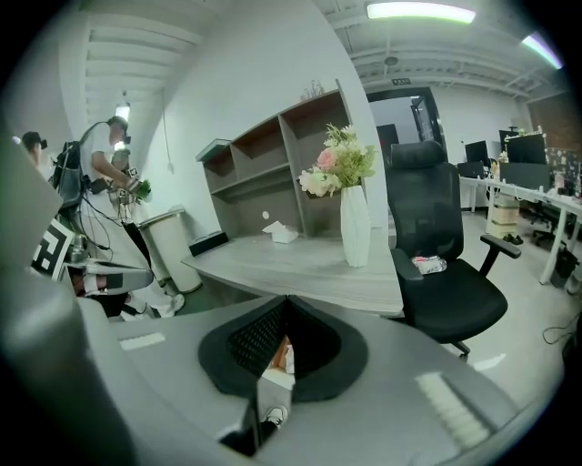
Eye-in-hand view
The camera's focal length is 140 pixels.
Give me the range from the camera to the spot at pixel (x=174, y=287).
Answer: 121.6 centimetres
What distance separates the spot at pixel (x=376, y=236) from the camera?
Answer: 48.4 centimetres
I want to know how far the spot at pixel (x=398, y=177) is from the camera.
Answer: 63.7 centimetres
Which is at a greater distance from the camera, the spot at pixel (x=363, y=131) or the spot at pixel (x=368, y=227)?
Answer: The spot at pixel (x=363, y=131)
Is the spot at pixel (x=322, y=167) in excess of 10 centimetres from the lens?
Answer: Yes
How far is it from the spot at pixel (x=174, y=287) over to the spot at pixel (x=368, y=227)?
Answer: 186.7 centimetres
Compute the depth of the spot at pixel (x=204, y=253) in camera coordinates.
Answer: 72.9 centimetres
